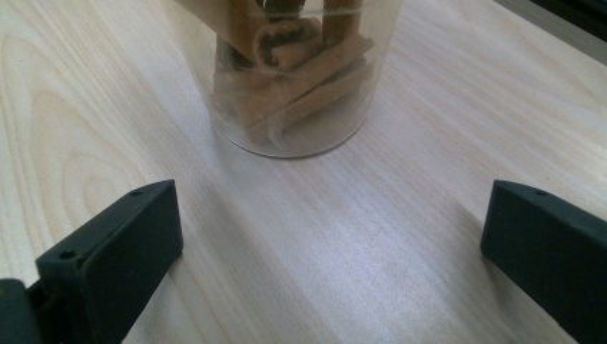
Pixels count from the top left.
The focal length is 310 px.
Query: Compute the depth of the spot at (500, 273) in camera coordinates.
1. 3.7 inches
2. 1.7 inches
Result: 1
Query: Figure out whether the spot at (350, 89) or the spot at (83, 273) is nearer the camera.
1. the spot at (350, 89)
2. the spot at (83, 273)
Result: 2
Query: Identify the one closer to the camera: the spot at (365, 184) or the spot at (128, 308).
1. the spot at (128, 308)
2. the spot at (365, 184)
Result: 1
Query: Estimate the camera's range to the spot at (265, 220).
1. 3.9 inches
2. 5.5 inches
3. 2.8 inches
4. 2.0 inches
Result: 1
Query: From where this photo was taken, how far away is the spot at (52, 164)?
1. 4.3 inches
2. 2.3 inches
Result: 1
